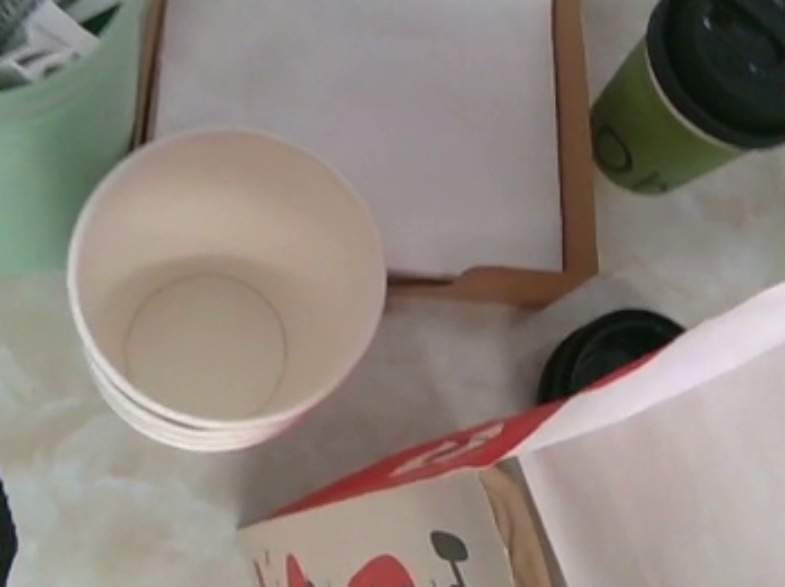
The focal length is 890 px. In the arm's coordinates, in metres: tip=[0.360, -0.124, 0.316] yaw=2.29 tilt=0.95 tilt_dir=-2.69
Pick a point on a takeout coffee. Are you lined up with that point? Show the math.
Takeout coffee: pixel (711, 84)
Where the gripper would land, going straight down: (181, 578)
Error right in the image ~ 0.187 m
Error up in the image ~ 0.197 m
Image right, in the arm's axes = (cos(yaw), sin(yaw)) = (cos(2.29), sin(2.29)) = (-0.659, 0.752)
Image up, in the arm's axes = (-sin(yaw), cos(yaw)) = (-0.752, -0.659)
Move = error right * image right + error up * image up = 0.187 * (-0.659, 0.752) + 0.197 * (-0.752, -0.659) = (-0.271, 0.011) m
Goal = tip + move = (0.360, -0.124) + (-0.271, 0.011) = (0.089, -0.113) m
Length of the move = sqrt((-0.271)**2 + 0.011**2) = 0.271 m
Lined up (within 0.02 m)? 0.271 >= 0.02, so no
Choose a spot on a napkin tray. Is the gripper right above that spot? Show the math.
Napkin tray: pixel (363, 68)
Where the gripper would land, going straight down: (181, 578)
Error right in the image ~ 0.055 m
Error up in the image ~ 0.231 m
Image right, in the arm's axes = (cos(yaw), sin(yaw)) = (cos(2.29), sin(2.29)) = (-0.659, 0.752)
Image up, in the arm's axes = (-sin(yaw), cos(yaw)) = (-0.752, -0.659)
Move = error right * image right + error up * image up = 0.055 * (-0.659, 0.752) + 0.231 * (-0.752, -0.659) = (-0.210, -0.111) m
Goal = tip + move = (0.360, -0.124) + (-0.210, -0.111) = (0.150, -0.235) m
Length of the move = sqrt((-0.210)**2 + (-0.111)**2) = 0.238 m
Lined up (within 0.02 m)? 0.238 >= 0.02, so no
